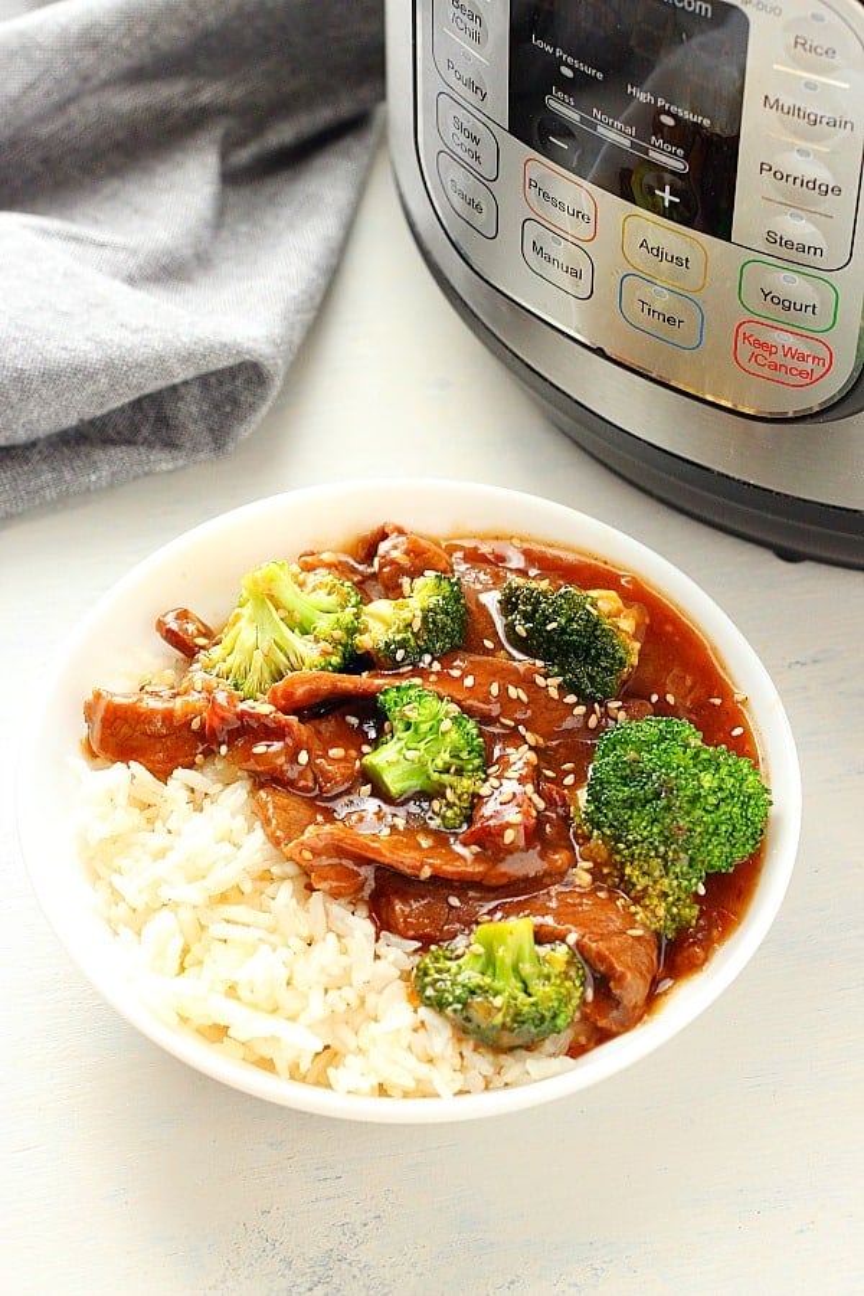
Q: Does the width of the broccoli floret at <670, 814> exceed 10 cm? Yes or no?
A: No
Q: Does the width of the beef and broccoli dish exceed 30 cm? Yes or no?
A: No
Q: Does the width of the white bowl exceed 9 cm? Yes or no?
A: Yes
Q: How far into the scene is the sliced beef at <447, 681>, counting from the camera? Answer in a sentence.
A: The camera is 49.2 cm from the sliced beef at <447, 681>.
Q: Could you tell me how long the white rice at <265, 945> is in the real world? Tell me briefly.
A: Maybe 10.1 cm.
Q: How long is it, the control panel button at <781, 354>? Tell me briefly.
A: About 2.2 cm, I think.
